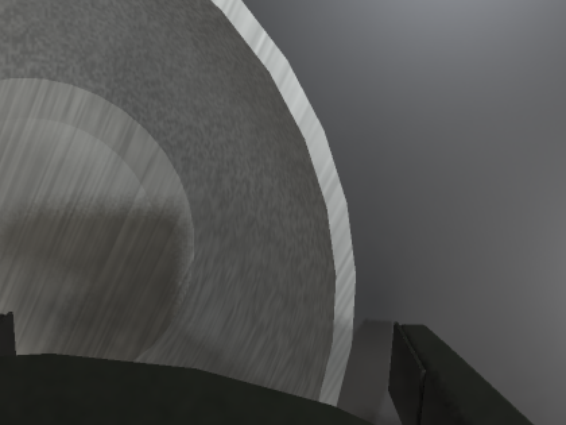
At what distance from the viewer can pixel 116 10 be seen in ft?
0.33

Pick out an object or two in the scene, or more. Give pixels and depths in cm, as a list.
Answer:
- bowl [73,149]: 12.2 cm

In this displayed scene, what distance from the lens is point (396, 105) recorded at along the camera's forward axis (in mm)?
124

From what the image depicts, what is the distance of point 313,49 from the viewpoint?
0.12 metres

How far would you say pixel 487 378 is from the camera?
13.7cm

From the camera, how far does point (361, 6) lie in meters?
0.12

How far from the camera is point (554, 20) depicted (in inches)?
4.77

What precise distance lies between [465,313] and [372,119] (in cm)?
4.9

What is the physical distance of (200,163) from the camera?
4.61 inches

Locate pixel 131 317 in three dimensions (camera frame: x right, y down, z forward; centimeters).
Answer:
(-3.4, 2.4, 12.9)

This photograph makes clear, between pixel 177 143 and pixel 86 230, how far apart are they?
0.03 metres

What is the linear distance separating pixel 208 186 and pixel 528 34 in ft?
0.24

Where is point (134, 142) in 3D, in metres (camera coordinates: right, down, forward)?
(-0.031, -0.015, 0.121)

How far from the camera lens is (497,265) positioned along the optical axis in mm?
131
